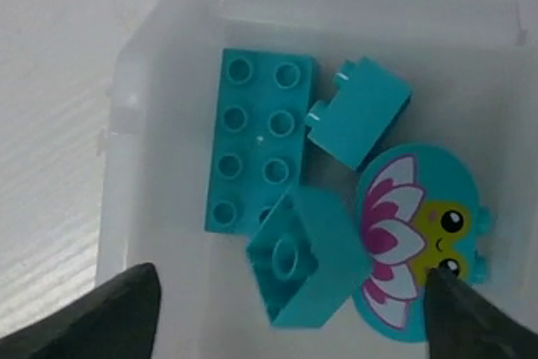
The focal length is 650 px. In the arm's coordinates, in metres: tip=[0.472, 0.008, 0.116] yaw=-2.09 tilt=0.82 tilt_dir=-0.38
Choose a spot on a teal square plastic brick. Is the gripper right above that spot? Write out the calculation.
Teal square plastic brick: at (308, 256)
Where the gripper would land: (313, 260)
Offset right in the picture ≈ -0.002 m
Offset up in the picture ≈ 0.001 m
Picture right, in the arm's axes = (cos(yaw), sin(yaw)) = (cos(-2.09), sin(-2.09)) = (-0.496, -0.868)
Picture up, in the arm's axes = (-sin(yaw), cos(yaw)) = (0.868, -0.496)
Move = offset right × picture right + offset up × picture up = -0.002 × (-0.496, -0.868) + 0.001 × (0.868, -0.496) = (0.002, 0.001) m
Target = tip + move = (0.472, 0.008) + (0.002, 0.001) = (0.474, 0.009) m
Length of the move = √(0.002² + 0.001²) = 0.002 m
Lined up (within 0.02 m)? 0.002 < 0.02, so yes
